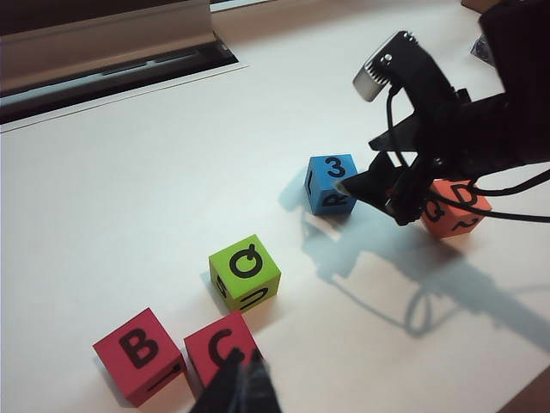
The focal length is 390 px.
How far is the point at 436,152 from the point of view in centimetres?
31.0

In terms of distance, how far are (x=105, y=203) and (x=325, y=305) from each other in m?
0.273

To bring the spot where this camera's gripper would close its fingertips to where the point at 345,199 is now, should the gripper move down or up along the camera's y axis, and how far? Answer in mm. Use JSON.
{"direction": "up", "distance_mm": 48}

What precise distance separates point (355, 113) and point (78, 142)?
0.383 metres

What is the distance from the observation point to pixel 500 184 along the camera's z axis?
0.533m

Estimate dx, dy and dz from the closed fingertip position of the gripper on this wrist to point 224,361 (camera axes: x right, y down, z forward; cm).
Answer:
(-3.7, 8.6, 22.1)

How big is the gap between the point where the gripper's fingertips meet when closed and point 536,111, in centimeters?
24.9

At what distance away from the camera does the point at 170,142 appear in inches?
20.19

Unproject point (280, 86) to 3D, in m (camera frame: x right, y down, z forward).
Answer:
(-0.003, -0.187, 0.603)

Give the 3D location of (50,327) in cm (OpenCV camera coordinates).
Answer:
(-21.6, 11.2, 36.5)

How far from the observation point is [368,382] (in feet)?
1.202

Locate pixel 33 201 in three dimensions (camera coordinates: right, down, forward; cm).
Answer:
(-27.9, -0.7, 44.0)

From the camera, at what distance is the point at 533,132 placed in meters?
0.257

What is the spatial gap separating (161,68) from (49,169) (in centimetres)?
23.2

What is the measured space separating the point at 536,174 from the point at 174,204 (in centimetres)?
49.5

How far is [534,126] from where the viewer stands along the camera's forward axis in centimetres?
25.4

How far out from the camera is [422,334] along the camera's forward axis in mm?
399

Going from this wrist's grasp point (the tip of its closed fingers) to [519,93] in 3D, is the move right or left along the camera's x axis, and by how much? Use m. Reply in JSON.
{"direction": "right", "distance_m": 0.160}

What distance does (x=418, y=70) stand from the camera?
30.0cm

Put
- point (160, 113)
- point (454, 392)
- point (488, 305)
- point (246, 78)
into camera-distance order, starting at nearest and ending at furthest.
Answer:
point (454, 392)
point (488, 305)
point (160, 113)
point (246, 78)

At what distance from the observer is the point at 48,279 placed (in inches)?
15.42

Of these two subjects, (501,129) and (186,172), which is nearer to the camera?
(501,129)

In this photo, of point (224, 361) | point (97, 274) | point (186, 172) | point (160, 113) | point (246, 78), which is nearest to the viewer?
point (224, 361)

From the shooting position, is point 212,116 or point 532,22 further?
point 212,116

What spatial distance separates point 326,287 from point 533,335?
0.728 feet

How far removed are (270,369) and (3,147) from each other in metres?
0.416

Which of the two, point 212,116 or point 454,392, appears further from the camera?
point 212,116
